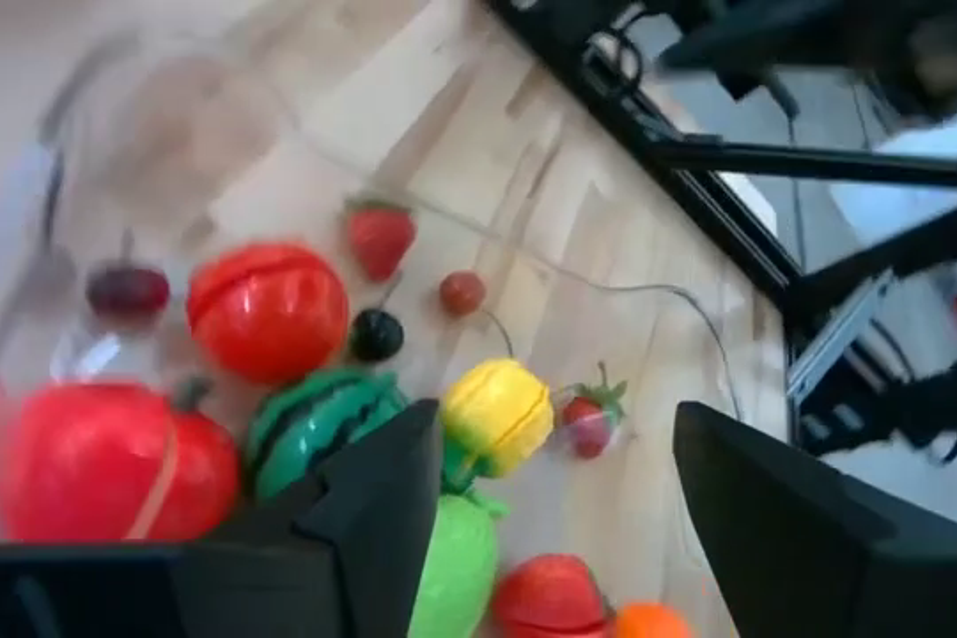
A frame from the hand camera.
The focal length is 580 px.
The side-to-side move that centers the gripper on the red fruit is 4.5in to the left.
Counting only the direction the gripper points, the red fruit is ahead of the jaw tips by 1.1in.
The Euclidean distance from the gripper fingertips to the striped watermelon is 4.0in.
